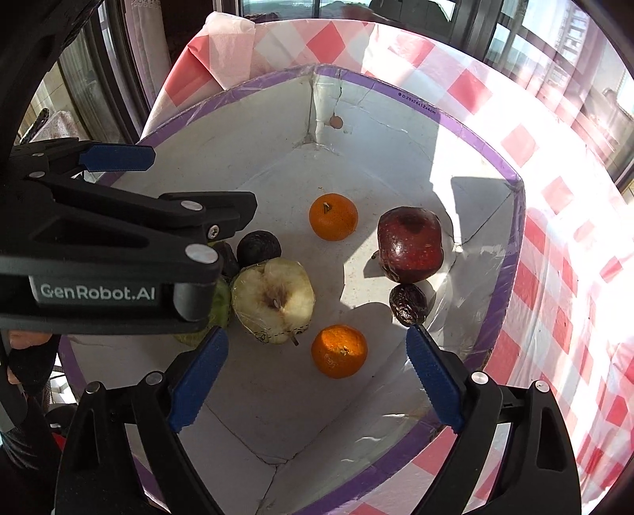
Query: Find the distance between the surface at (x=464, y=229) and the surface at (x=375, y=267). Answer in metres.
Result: roughly 0.108 metres
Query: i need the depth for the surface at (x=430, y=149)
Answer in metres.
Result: Maybe 0.204 metres.
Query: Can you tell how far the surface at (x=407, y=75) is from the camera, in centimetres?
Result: Roughly 27.5 centimetres from the viewpoint.
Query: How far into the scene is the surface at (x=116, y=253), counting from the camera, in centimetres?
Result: About 3.4 centimetres from the camera.
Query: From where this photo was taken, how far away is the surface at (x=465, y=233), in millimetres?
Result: The surface at (x=465, y=233) sits about 225 millimetres away.
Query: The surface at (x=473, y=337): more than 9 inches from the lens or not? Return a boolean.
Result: False
